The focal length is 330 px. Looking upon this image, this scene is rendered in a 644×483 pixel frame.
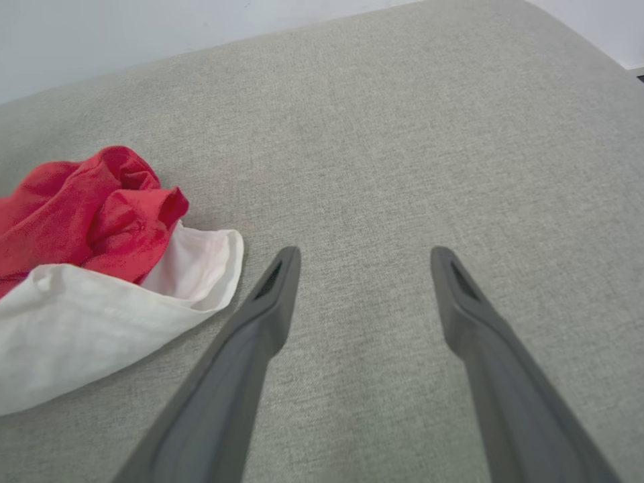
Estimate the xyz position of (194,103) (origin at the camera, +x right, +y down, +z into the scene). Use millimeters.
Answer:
(-107, -118, 290)

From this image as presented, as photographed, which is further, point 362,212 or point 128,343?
point 362,212

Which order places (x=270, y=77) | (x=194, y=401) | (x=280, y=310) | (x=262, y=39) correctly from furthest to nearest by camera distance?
(x=262, y=39)
(x=270, y=77)
(x=280, y=310)
(x=194, y=401)

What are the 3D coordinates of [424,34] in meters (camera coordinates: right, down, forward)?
(0.098, -0.200, 0.302)

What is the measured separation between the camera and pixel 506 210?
7.10 inches

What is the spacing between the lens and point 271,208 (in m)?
0.207

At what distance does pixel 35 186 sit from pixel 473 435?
0.240m

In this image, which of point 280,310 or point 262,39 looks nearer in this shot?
point 280,310

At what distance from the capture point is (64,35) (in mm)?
503

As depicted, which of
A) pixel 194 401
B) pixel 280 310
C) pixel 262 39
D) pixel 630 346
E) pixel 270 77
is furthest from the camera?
pixel 262 39

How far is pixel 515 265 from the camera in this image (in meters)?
0.164

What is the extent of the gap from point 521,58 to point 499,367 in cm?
29.8

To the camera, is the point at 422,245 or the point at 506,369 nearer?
the point at 506,369

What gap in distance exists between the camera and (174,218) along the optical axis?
0.593 ft

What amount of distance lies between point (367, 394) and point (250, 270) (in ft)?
0.294

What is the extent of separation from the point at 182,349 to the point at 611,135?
0.297 m

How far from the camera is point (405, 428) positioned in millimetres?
138

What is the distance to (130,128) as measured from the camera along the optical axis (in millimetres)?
283

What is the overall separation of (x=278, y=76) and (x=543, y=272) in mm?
261

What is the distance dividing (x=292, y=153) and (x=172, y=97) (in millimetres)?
151

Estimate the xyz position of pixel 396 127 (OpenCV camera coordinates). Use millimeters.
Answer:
(53, -82, 229)

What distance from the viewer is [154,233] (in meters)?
0.169

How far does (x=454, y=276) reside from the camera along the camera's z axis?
3.61 inches
